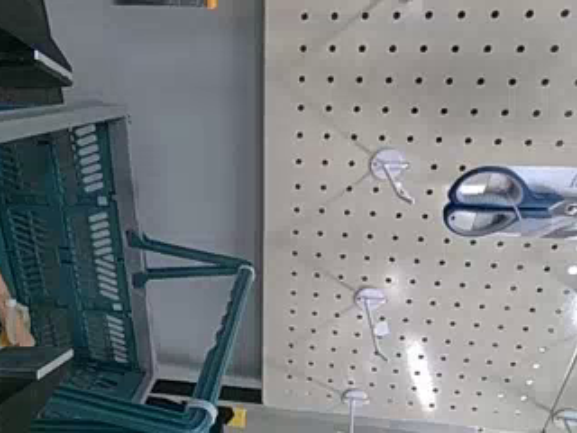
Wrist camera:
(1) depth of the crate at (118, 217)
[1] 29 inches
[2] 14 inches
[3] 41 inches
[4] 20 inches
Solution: 2
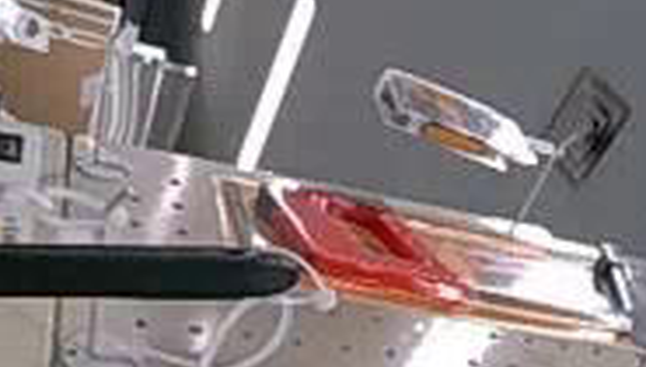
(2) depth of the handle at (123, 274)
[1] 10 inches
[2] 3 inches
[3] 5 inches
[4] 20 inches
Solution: 3
